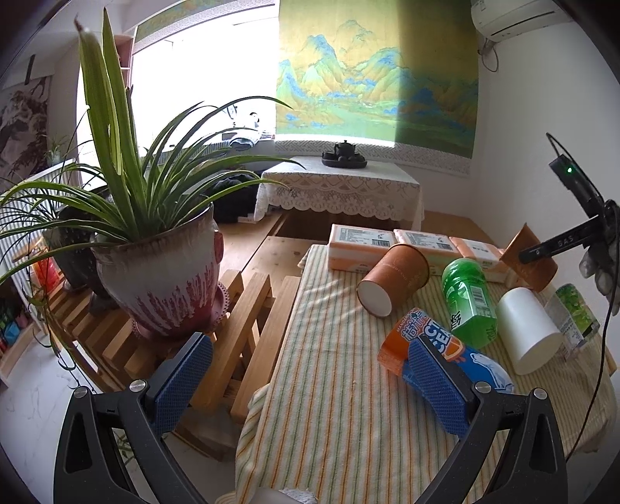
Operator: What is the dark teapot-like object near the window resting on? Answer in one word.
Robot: Table
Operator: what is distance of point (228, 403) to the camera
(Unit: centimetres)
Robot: 21.5
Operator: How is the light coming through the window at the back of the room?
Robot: Very bright and overexposed
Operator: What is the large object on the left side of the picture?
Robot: It is a potted plant with long green leaves.
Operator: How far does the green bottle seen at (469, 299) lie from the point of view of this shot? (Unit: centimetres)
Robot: 23.0
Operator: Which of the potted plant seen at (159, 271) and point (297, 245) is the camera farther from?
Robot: point (297, 245)
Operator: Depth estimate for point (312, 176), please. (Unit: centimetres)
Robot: 98.6
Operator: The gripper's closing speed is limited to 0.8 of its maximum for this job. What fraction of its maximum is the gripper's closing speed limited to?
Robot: The gripper's closing speed is limited to 0.8 of its maximum.
